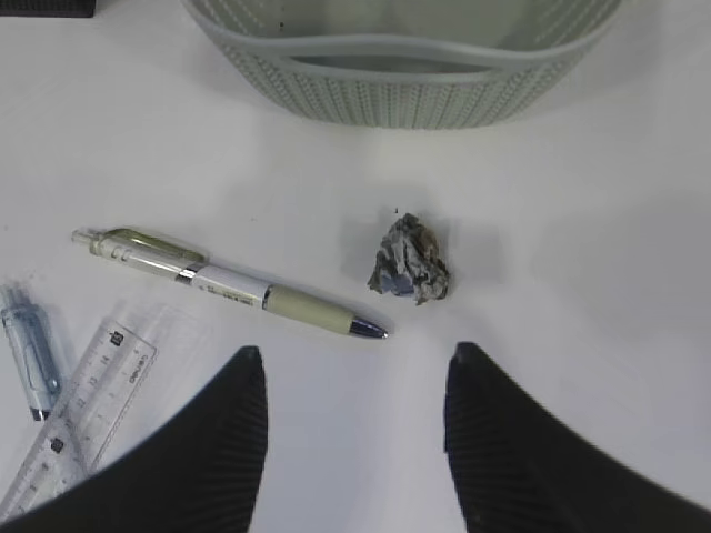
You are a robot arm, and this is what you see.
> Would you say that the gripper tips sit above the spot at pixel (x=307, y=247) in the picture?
nope
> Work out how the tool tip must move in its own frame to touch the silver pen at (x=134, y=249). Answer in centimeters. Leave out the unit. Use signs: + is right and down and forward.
(-9.5, 3.0, 12.5)
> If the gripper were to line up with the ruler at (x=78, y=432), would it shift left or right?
left
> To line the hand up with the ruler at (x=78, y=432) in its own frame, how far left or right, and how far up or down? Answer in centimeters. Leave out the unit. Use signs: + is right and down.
(-11.5, 9.6)
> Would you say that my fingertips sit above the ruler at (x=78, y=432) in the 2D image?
yep
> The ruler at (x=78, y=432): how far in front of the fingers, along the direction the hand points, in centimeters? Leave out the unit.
8.3
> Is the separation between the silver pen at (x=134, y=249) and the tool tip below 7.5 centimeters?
nope
